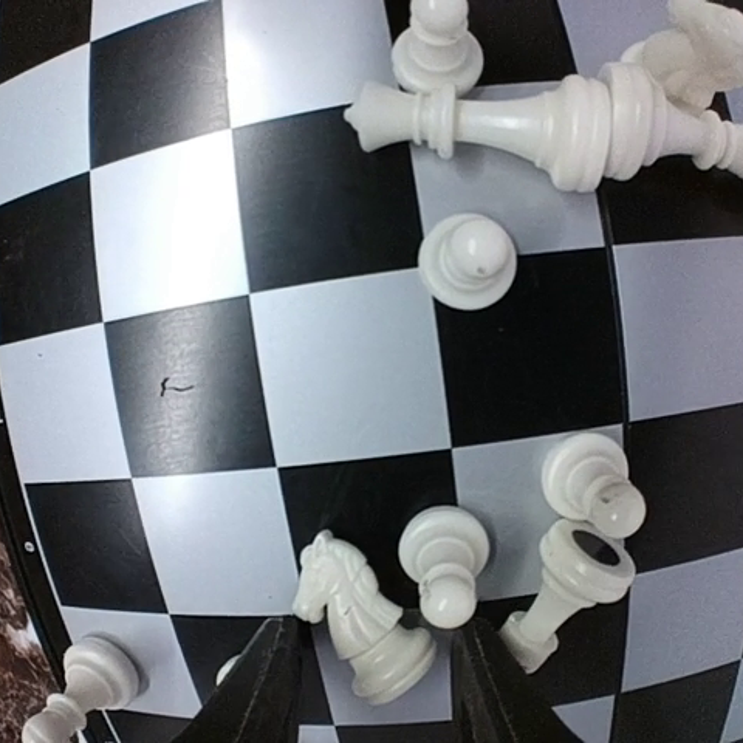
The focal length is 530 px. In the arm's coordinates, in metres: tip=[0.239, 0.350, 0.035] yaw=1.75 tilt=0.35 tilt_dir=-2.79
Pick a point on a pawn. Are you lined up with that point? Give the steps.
Pawn: at (435, 54)
Spot straight below the gripper: (376, 641)
Error right in the image ≈ 0.012 m
Error up in the image ≈ 0.104 m
Image right, in the arm's axes = (cos(yaw), sin(yaw)) = (cos(1.75), sin(1.75)) = (-0.178, 0.984)
Image up, in the arm's axes = (-sin(yaw), cos(yaw)) = (-0.984, -0.178)
Move = error right × image right + error up × image up = 0.012 × (-0.178, 0.984) + 0.104 × (-0.984, -0.178) = (-0.104, -0.007) m
New position = tip + move = (0.239, 0.350) + (-0.104, -0.007) = (0.135, 0.343) m
Length of the move = √((-0.104)² + (-0.007)²) = 0.104 m
Lined up (within 0.02 m)? 0.104 ≥ 0.02, so no
